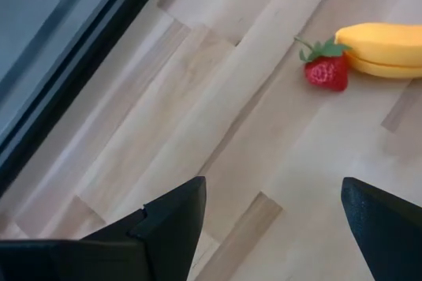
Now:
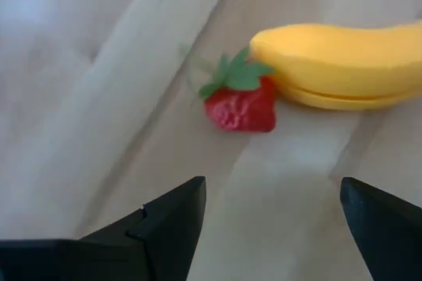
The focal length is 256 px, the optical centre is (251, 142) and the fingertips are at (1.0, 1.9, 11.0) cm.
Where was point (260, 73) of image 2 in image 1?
[343, 48]
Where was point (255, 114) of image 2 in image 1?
[337, 74]
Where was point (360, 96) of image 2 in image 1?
[406, 65]
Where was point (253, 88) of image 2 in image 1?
[339, 56]
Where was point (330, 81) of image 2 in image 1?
[386, 55]
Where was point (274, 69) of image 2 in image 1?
[350, 49]
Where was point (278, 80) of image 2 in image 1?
[352, 56]
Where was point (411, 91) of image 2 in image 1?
out of view
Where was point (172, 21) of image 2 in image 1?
[288, 19]
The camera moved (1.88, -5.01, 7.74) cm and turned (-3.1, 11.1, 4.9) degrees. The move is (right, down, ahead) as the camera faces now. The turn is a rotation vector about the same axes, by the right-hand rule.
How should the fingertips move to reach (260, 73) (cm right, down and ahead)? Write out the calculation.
Same point in image 1: (343, 48)
Lens distortion: small
Without the rotation = (343, 48) rotated by (3.1, -11.1, -4.9) degrees = (283, 31)
Disparity in y = 31 - 73 = -42 px
Pixels from centre = 31 - 142 = -111 px
Depth = (focal length * move down - pixels from centre * move ahead) / disparity = (256 * (-5.01) - (-111) * 7.74) / (-42) = (-1282.56 - (-859.14)) / (-42) = -423.42 / (-42) = 10.1 cm
Right of the camera = (x - centre x) * depth / focal length = (260 - 251) * 10.1 / 256 = 0.4 cm
Down from the camera = (y - centre y) * depth / focal length = (73 - 142) * 10.1 / 256 = -2.7 cm
Offset = (right, down, depth) - fingertips = (0.4, -2.7, 10.1) - (1.0, 1.9, 11.0) = (-0.6, -4.6, -0.9) cm
If I closed now, would that point be between the fingertips? no
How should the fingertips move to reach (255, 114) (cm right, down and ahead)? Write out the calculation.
Same point in image 1: (337, 74)
Lens distortion: small
Without the rotation = (337, 74) rotated by (3.1, -11.1, -4.9) degrees = (279, 57)
Disparity in y = 57 - 114 = -57 px
Pixels from centre = 57 - 142 = -85 px
Depth = (focal length * move down - pixels from centre * move ahead) / disparity = (256 * (-5.01) - (-85) * 7.74) / (-57) = (-1282.56 - (-657.9)) / (-57) = -624.66 / (-57) = 11.0 cm
Right of the camera = (x - centre x) * depth / focal length = (255 - 251) * 11.0 / 256 = 0.2 cm
Down from the camera = (y - centre y) * depth / focal length = (114 - 142) * 11.0 / 256 = -1.2 cm
Offset = (right, down, depth) - fingertips = (0.2, -1.2, 11.0) - (1.0, 1.9, 11.0) = (-0.8, -3.1, 0.0) cm
If I closed now, would that point be between the fingertips? no
